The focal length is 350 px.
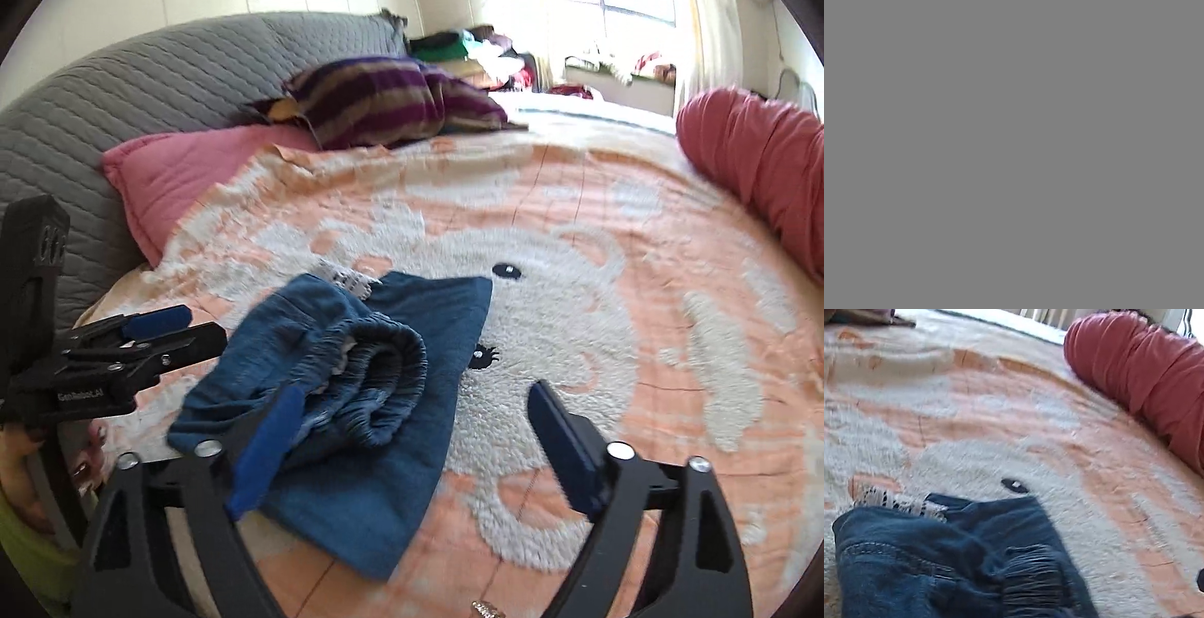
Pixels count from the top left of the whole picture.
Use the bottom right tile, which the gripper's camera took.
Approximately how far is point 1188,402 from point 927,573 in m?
0.760

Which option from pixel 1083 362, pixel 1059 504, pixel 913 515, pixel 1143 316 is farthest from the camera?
pixel 1143 316

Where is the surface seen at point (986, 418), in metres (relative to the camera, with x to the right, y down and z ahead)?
(-0.037, -0.065, 0.498)

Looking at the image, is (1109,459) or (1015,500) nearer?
(1015,500)

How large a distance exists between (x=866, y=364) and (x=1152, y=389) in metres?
0.653

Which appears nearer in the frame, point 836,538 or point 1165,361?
point 836,538

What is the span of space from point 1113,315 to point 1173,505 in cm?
59.3

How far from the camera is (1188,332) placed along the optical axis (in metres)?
2.647

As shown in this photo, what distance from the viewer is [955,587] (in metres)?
0.180

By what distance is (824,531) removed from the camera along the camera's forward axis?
22.7 cm

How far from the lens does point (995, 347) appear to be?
0.918 meters

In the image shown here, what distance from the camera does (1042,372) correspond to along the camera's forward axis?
81.0 cm

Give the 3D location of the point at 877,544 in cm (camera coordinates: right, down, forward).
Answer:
(-7.4, 4.3, 17.3)

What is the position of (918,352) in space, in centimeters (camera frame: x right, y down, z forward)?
(-15.6, -19.8, 56.8)

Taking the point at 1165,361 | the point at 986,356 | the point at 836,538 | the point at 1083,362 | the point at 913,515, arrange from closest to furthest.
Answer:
the point at 836,538
the point at 913,515
the point at 986,356
the point at 1165,361
the point at 1083,362

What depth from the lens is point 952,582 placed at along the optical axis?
0.180m

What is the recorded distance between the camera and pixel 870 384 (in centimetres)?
46.0

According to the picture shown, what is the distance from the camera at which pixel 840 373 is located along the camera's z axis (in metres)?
0.435

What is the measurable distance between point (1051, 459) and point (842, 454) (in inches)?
10.83

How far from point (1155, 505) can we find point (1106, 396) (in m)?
0.497

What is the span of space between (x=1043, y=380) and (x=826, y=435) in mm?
554

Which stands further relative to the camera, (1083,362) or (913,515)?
(1083,362)

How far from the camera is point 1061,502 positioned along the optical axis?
39.4cm
